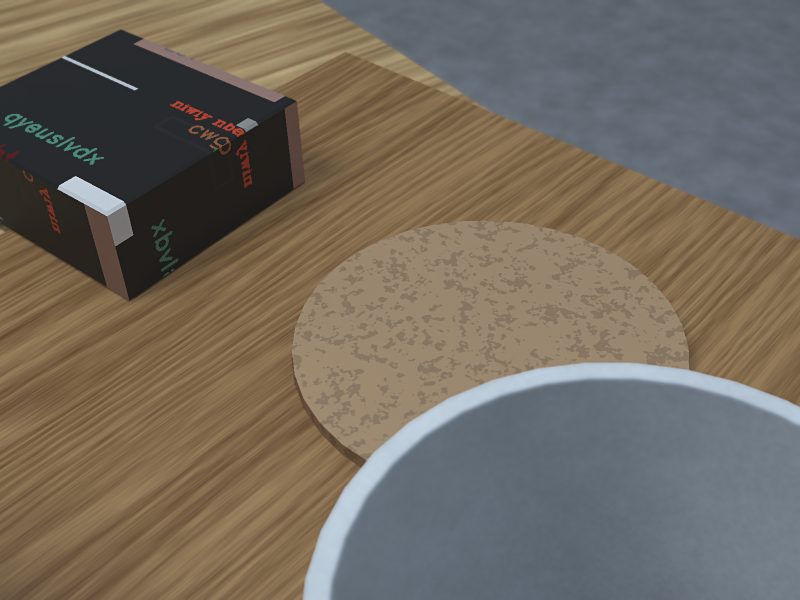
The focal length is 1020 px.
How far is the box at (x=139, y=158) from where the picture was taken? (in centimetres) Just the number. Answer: 28.5
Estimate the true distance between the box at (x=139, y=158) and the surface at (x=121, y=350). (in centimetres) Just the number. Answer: 5.5
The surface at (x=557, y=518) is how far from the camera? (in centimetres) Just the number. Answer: 15.4
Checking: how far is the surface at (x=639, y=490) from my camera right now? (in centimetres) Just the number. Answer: 15.0
